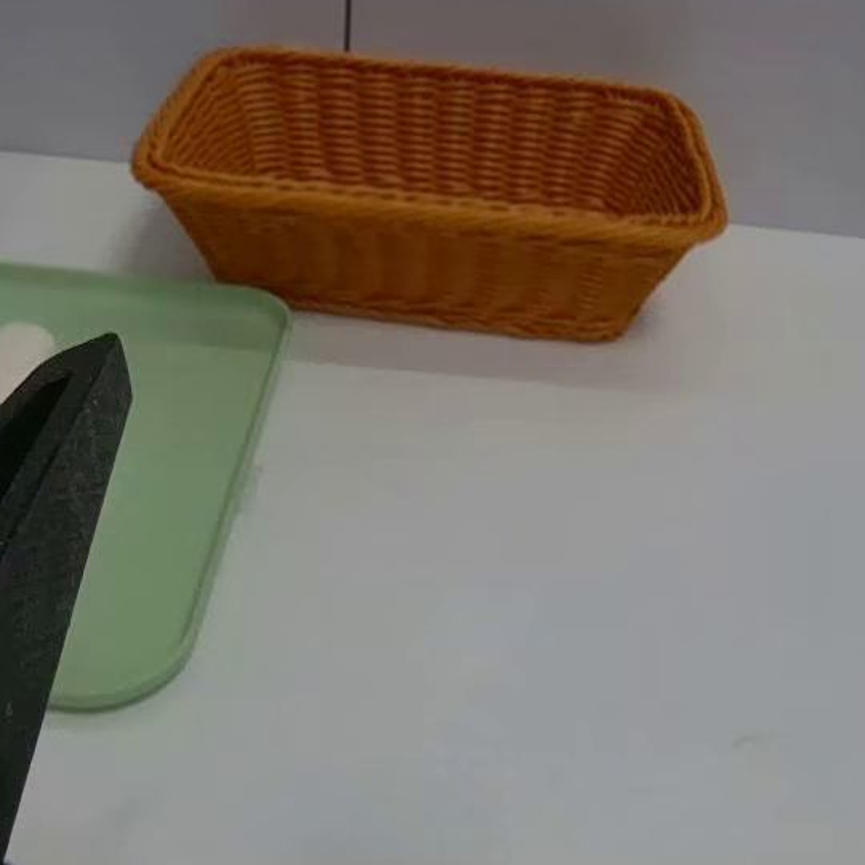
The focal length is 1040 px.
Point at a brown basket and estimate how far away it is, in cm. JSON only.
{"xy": [348, 159], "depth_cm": 65.5}
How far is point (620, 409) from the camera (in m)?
0.517
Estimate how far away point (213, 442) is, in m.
0.470
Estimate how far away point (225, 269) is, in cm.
54.5
